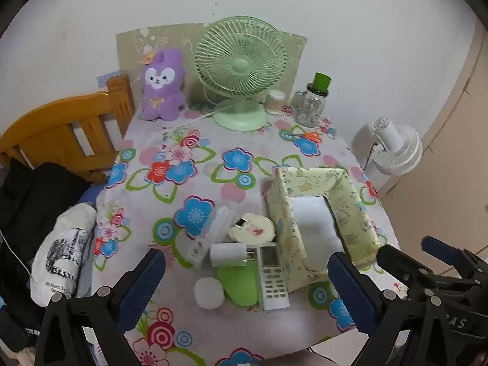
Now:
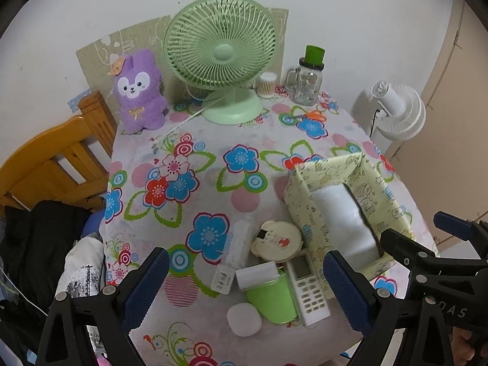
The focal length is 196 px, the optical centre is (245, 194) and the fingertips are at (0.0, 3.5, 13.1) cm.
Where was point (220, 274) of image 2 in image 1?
[196, 243]
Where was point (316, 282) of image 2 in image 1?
[281, 272]
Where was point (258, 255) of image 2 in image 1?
[234, 239]
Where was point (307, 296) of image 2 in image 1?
[270, 283]
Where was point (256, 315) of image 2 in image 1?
[220, 291]
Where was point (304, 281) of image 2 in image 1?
[269, 269]
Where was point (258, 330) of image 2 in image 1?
[220, 306]
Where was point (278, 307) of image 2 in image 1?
[242, 288]
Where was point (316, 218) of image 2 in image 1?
[288, 212]
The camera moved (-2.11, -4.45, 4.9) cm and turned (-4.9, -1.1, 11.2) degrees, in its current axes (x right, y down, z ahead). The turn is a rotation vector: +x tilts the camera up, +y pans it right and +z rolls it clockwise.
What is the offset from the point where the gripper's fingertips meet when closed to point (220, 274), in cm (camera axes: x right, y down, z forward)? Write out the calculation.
Match in image 1: (196, 243)
Lens distortion: small
Without the rotation = (196, 243) rotated by (4.9, 1.1, -11.2) degrees = (209, 233)
Disparity in y = 233 - 274 = -41 px
Pixels from centre = 233 - 194 = 39 px
Depth = (focal length * move down - pixels from centre * move ahead) / disparity = (196 * (-4.45) - 39 * 4.9) / (-41) = (-872.2 - 191.1) / (-41) = -1063.3 / (-41) = 25.9 cm
Right of the camera: about -3.6 cm
Down from the camera: about 11.3 cm
Offset = (right, down, depth) - fingertips = (-3.6, 11.3, 25.9) - (0.0, 3.5, 13.1) = (-3.6, 7.8, 12.8) cm
Between the fingers? no
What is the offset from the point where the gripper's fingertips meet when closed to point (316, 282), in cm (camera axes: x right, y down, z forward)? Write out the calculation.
Match in image 1: (281, 272)
Lens distortion: too large to triangulate
Depth by eye: about 26.5 cm
Right of the camera: about 10.8 cm
Down from the camera: about 13.5 cm
Offset = (right, down, depth) - fingertips = (10.8, 13.5, 26.5) - (0.0, 3.5, 13.1) = (10.8, 10.0, 13.4) cm
Between the fingers? no
